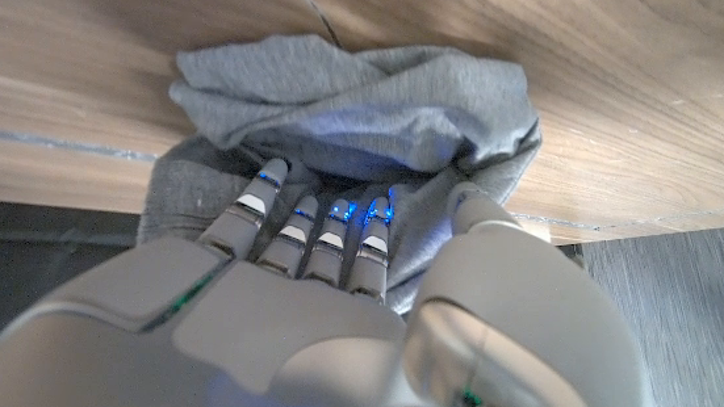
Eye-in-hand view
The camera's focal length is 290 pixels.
Q1. From the camera, how far is the spot at pixel (398, 146) in millimeters? Roughly is fine.
A1. 127

Q2. please estimate depth for the bunched grey shorts at (350, 96)
Measure in millimeters. Roughly is fine.
A2. 112

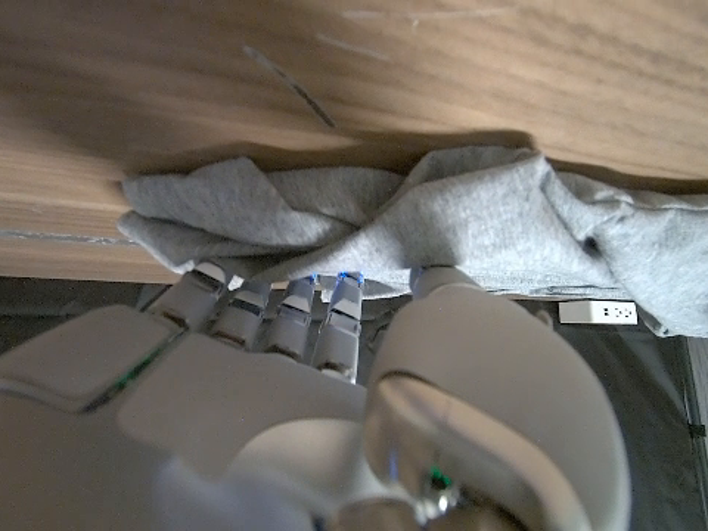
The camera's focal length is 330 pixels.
Q3. From the camera, how far is the shorts at (435, 221) in millimeters? Roughly is fine.
A3. 101

Q4. please estimate depth for the spot at pixel (642, 64)
Measure in millimeters. Roughly is fine.
A4. 86

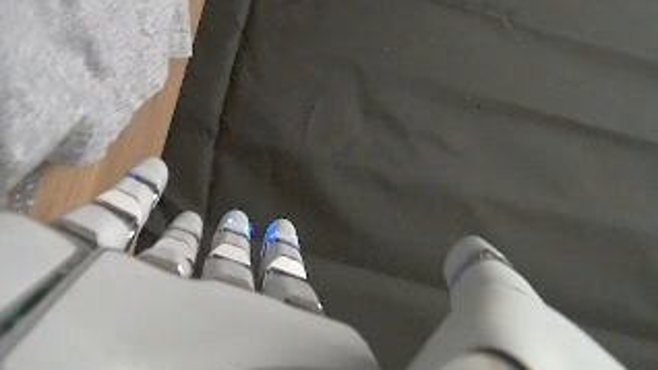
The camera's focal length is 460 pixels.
Q5. From the camera, how far is the spot at pixel (402, 342) in millimeters? Roughly is fine.
A5. 489

Q6. please estimate depth for the spot at pixel (189, 81)
Measure in millimeters. Roughly is fine.
A6. 461

